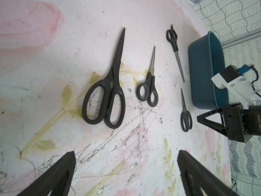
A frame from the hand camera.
Input: quick one: wrist camera frame, up or down for the fingers to point at the black scissors at (116,63)
Output: Up
Input: I need the approach-axis distance from the fingertips to the black scissors at (116,63). No need to be exact.
Output: About 13 cm
Input: Which way should I jog the tool to line it up with the black scissors at (116,63), left or right?
Output: Left
